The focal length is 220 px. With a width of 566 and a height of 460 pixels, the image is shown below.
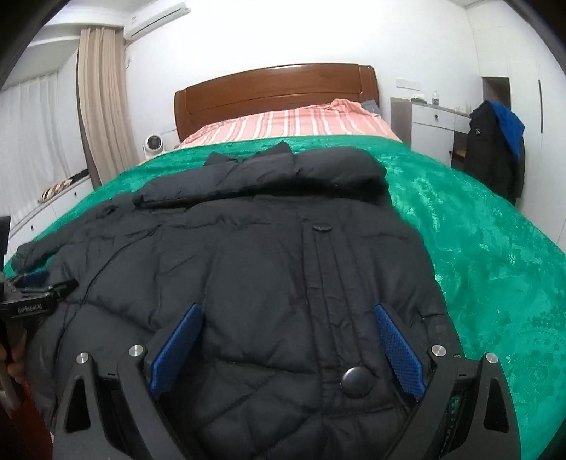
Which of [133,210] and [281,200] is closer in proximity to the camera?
[281,200]

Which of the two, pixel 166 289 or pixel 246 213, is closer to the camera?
pixel 166 289

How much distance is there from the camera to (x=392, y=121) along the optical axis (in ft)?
5.289

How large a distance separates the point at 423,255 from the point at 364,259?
0.049 metres

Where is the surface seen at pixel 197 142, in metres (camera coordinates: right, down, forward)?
(-0.629, -0.710, 1.354)

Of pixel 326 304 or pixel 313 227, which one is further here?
pixel 313 227

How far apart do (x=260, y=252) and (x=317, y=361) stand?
0.077 meters

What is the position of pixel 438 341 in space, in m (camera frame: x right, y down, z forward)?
(0.075, 0.049, 0.080)

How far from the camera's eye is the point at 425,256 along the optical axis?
0.131 m

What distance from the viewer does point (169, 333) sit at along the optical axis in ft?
0.243

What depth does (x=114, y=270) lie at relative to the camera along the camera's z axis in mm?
138

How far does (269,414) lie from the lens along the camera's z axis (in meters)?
0.067

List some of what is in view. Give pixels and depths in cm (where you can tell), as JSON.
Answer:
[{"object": "green blanket", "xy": [477, 247]}, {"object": "bed", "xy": [276, 88], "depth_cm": 153.6}]

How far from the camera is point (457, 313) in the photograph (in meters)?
0.127

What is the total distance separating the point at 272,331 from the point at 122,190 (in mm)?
724

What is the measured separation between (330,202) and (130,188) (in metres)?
0.660

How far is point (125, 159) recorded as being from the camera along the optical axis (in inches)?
78.22

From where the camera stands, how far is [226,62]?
148.2cm
